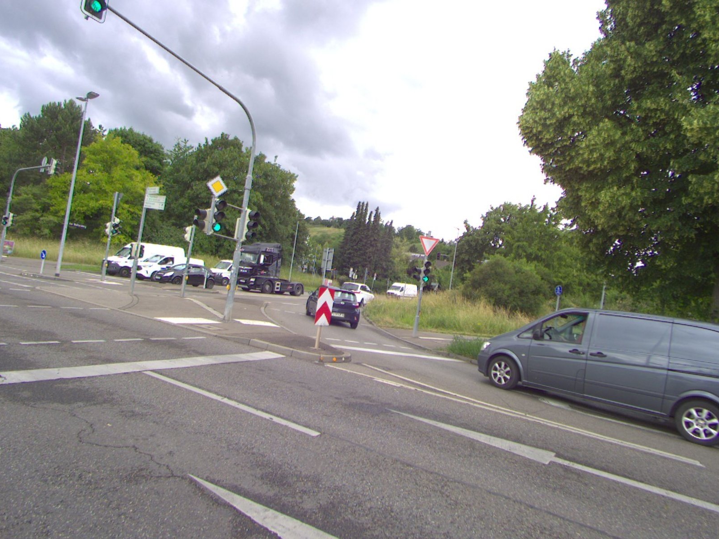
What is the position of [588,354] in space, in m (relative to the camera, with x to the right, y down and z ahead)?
(4.03, 1.45, 7.86)

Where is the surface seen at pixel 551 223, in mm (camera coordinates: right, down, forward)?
(14995, -3494, 35032)

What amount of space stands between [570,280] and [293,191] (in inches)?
1680

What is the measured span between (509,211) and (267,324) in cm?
3695

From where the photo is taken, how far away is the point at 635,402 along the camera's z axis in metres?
7.31

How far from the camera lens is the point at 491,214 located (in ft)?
154

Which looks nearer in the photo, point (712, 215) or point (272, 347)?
point (272, 347)

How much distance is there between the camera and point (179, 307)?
1454cm

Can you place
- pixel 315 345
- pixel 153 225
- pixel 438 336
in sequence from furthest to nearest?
1. pixel 153 225
2. pixel 438 336
3. pixel 315 345

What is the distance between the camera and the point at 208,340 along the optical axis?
29.4ft

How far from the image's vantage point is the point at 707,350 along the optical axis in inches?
270

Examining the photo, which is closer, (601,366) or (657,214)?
(601,366)

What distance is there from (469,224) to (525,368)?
3772cm

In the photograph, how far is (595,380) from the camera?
774cm

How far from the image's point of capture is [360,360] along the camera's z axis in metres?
9.37

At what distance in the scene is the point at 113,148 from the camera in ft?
156

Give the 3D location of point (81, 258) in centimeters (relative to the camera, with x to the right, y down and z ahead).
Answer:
(-2336, -92, 3683)

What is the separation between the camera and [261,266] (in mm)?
32612

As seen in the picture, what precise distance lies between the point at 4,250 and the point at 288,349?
1357 inches

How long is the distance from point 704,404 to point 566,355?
80.4 inches

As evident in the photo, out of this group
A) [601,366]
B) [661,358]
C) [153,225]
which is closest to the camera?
[661,358]

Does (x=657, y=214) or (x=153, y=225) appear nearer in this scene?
(x=657, y=214)

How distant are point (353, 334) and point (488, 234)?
3272 centimetres
